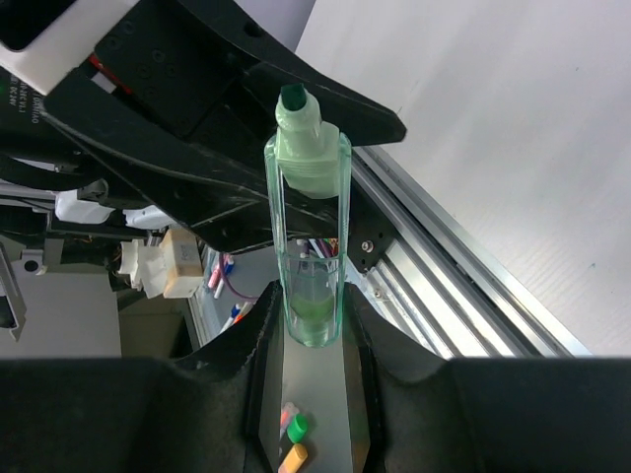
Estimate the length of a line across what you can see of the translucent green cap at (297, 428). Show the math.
Real span ≈ 3.6 cm
Edges: (291, 440), (304, 415)
Span in the image = √((304 - 291)² + (440 - 415)²) = 28 px
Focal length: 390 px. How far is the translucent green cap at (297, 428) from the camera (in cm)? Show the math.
Distance from the camera = focal length · real span / span in the image = 390 · 3.6 / 28 = 50.1 cm
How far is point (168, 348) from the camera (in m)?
2.863
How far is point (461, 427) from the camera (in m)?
0.036
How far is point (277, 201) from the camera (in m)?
0.119
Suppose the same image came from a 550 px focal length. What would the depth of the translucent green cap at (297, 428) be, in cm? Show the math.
Distance from the camera = focal length · real span / span in the image = 550 · 3.6 / 28 = 70.7 cm
